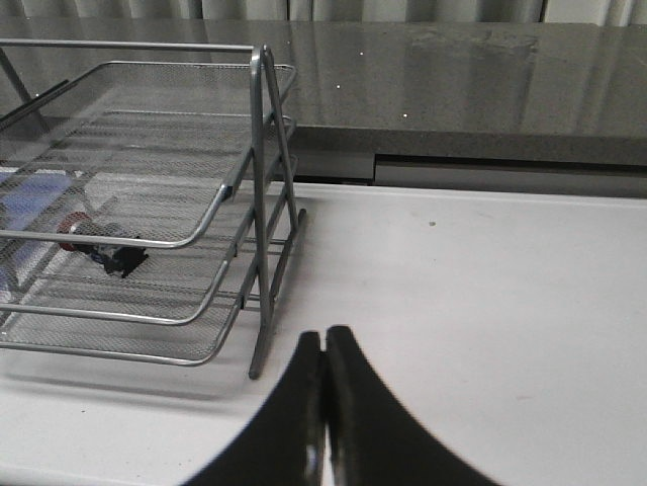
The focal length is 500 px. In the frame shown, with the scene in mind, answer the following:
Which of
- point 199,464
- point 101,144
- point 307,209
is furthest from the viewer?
point 307,209

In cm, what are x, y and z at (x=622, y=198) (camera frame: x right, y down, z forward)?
(42.4, -4.5, 70.5)

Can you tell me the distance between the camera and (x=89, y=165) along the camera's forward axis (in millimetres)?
487

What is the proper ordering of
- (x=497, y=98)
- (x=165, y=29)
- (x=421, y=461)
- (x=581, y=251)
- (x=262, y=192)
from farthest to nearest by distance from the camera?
(x=165, y=29)
(x=497, y=98)
(x=581, y=251)
(x=262, y=192)
(x=421, y=461)

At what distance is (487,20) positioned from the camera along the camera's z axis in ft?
3.765

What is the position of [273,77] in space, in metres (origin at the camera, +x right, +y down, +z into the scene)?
(-0.043, -0.142, 0.462)

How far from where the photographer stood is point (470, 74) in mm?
862

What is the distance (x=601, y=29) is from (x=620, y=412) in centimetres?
93.8

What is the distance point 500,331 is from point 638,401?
0.417 ft

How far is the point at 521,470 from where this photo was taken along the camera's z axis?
394 millimetres

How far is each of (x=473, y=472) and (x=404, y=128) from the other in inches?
26.05

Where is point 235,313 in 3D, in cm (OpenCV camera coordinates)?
(-7.5, 7.2, 44.0)

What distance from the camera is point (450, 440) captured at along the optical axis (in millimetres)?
415

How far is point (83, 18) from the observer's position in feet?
3.693

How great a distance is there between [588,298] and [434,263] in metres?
0.168

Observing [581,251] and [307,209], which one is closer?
[581,251]

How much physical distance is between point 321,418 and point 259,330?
42.9 centimetres

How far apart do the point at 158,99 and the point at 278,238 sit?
8.80 inches

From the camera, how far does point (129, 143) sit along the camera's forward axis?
524 mm

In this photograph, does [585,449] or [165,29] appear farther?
[165,29]

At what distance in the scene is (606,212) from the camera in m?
0.680

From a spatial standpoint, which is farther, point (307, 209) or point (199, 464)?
point (307, 209)

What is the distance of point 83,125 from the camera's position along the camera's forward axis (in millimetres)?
562
